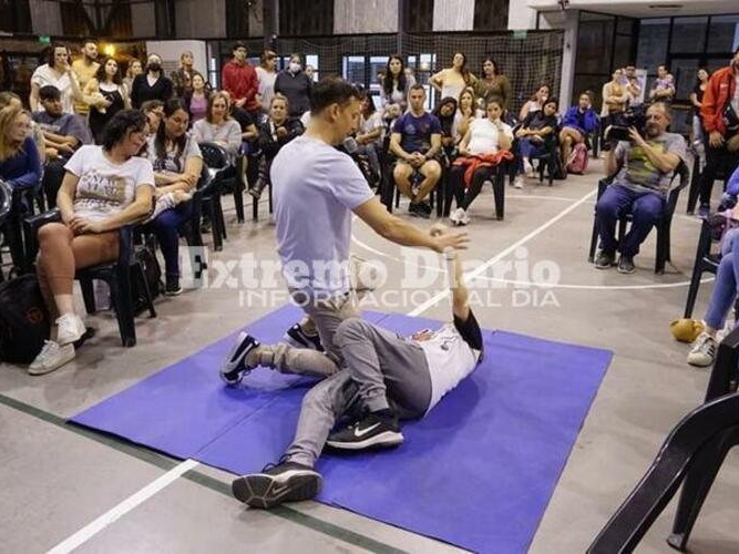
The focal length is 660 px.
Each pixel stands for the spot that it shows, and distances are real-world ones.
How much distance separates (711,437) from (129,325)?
2745 millimetres

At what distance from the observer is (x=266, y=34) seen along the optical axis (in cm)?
1308

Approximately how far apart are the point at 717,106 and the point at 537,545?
17.5ft

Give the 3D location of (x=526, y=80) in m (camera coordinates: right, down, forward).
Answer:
(2.95, -3.68, 12.38)

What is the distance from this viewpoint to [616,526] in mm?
1271

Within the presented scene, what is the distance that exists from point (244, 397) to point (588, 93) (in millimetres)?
8807

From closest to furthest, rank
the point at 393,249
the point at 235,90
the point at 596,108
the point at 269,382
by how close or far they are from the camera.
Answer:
the point at 269,382
the point at 393,249
the point at 235,90
the point at 596,108

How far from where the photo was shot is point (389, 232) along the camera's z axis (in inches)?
96.8

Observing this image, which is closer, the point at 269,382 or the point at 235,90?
the point at 269,382

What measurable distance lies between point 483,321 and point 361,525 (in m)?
1.89

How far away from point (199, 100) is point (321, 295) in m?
5.45

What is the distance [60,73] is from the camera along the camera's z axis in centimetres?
644

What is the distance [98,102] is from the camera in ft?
22.0

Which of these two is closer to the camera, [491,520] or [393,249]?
[491,520]

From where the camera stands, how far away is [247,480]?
2.05 metres

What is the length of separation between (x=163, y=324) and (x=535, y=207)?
449cm

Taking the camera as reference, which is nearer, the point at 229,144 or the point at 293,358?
the point at 293,358

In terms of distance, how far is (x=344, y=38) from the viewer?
44.5 ft

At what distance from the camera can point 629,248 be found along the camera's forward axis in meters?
4.64

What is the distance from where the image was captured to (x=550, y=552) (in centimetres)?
191

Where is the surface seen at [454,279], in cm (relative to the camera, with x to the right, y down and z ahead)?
(35, 1, 272)

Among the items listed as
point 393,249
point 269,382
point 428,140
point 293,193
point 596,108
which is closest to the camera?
point 293,193

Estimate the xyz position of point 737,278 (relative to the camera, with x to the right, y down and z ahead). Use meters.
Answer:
(1.62, 0.01, 2.91)
